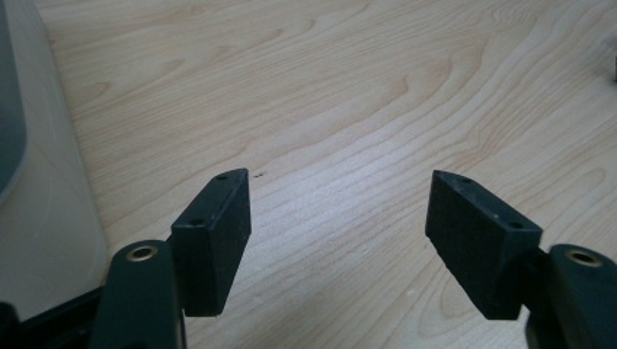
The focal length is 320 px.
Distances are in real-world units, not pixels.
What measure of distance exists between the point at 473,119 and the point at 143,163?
0.693 feet

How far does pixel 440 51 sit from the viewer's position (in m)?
0.26

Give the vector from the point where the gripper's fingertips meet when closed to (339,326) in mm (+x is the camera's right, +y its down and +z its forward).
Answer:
(4, 58, 21)

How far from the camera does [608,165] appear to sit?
0.673 feet

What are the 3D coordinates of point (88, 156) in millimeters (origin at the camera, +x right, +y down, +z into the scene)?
(-120, -10, 171)

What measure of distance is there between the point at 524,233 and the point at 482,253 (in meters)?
0.01

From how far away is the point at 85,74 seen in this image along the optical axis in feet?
0.68

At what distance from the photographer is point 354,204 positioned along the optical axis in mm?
170

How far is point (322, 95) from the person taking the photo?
21.6cm

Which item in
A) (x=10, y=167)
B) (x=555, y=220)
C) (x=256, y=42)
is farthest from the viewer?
(x=256, y=42)

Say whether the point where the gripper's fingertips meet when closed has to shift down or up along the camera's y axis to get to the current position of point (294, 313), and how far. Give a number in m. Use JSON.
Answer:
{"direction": "down", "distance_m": 0.052}

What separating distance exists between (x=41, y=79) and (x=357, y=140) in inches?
6.41

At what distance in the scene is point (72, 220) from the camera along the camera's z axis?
0.11 metres

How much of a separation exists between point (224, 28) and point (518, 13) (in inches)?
11.28

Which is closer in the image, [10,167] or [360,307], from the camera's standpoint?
[10,167]

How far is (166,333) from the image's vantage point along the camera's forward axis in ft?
0.16

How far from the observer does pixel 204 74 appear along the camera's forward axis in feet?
0.71

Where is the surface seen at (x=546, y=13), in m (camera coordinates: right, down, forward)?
(0.241, -0.164, 0.318)

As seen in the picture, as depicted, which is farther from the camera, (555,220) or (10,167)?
(555,220)

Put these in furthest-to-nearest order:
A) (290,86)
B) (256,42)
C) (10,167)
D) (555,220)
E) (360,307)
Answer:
(256,42)
(290,86)
(555,220)
(360,307)
(10,167)

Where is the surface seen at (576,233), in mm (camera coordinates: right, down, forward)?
(149, 32, 174)

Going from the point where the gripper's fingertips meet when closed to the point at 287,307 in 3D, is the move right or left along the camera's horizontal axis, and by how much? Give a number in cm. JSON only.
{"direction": "left", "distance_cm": 1.9}

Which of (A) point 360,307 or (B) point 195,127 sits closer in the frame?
(A) point 360,307

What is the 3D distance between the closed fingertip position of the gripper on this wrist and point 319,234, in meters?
0.05

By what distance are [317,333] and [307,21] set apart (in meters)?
0.24

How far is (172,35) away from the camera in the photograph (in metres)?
0.24

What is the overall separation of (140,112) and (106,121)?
0.062 feet
